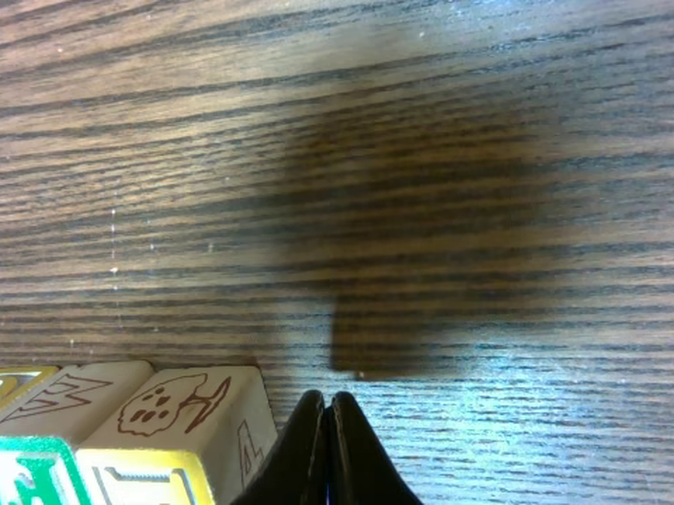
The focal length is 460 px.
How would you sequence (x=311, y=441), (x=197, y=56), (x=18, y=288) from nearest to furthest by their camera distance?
(x=311, y=441), (x=197, y=56), (x=18, y=288)

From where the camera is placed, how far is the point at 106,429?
0.311 ft

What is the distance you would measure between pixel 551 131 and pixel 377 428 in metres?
0.08

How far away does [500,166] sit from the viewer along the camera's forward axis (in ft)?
0.28

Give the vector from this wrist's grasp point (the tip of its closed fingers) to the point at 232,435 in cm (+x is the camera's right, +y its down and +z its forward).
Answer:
(-1.9, 0.4, 0.0)

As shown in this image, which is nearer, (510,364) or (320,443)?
(320,443)

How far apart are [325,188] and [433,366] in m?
0.05

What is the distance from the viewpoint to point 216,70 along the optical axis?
0.09m

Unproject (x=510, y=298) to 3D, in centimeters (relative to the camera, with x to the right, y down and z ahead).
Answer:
(3.5, 0.9, 9.3)

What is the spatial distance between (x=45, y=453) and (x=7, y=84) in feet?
0.27

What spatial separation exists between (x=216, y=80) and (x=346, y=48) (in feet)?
0.09

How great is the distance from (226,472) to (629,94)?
4.03 inches

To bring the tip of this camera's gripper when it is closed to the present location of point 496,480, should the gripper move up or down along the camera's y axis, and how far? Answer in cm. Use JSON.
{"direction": "down", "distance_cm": 1.9}

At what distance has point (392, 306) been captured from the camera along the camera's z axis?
99 millimetres

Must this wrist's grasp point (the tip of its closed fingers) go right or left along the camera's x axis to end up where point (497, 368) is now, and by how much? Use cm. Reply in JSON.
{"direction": "right", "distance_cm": 3.7}

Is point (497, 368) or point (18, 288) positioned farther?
point (18, 288)

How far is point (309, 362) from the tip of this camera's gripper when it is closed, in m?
0.02

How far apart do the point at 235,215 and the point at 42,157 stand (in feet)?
0.17

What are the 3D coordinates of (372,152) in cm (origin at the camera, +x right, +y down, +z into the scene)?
(0.7, -2.0, 9.0)

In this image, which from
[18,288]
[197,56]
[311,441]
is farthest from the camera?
[18,288]

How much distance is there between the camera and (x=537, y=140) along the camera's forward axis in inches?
3.27

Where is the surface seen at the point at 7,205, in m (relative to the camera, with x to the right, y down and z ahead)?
(-0.084, -0.012, 0.112)

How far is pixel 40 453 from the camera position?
0.09 meters

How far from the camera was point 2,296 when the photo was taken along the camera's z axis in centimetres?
12.3

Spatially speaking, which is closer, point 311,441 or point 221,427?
point 311,441

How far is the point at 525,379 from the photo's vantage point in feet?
0.32

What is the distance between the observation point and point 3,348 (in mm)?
129
